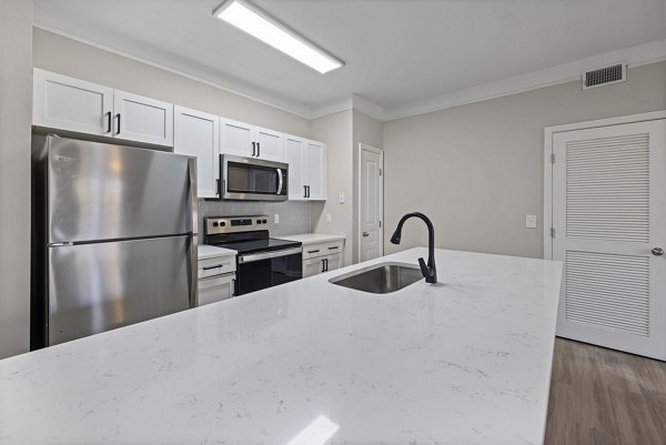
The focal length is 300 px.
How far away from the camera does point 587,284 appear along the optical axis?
2.84 meters

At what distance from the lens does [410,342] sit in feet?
2.69

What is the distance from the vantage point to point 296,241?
10.5ft

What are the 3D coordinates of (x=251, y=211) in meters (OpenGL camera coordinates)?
(-0.93, 0.13, -3.44)

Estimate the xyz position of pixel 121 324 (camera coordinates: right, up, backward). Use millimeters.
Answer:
(-1290, -623, -1849)

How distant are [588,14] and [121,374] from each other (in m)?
3.26

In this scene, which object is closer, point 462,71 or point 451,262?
point 451,262

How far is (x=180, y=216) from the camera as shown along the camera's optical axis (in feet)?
6.93

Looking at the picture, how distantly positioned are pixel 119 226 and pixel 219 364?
1544 mm

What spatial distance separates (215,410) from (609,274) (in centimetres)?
349

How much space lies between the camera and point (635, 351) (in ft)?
8.59

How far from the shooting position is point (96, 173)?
173cm

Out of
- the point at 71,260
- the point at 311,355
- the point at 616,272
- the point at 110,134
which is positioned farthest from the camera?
the point at 616,272

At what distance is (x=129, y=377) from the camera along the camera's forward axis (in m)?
0.64

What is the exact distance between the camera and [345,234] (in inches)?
149

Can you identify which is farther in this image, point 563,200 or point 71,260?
point 563,200

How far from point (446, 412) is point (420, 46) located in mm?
2767

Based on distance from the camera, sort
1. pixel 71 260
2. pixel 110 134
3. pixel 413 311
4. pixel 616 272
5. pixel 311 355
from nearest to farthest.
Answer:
1. pixel 311 355
2. pixel 413 311
3. pixel 71 260
4. pixel 110 134
5. pixel 616 272

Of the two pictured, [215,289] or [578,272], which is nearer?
[215,289]

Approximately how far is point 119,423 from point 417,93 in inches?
152

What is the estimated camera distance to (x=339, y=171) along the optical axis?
3.82m

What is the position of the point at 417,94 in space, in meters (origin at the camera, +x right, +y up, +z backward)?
(1.02, 1.53, -3.63)

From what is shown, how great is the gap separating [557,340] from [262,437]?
11.4 feet
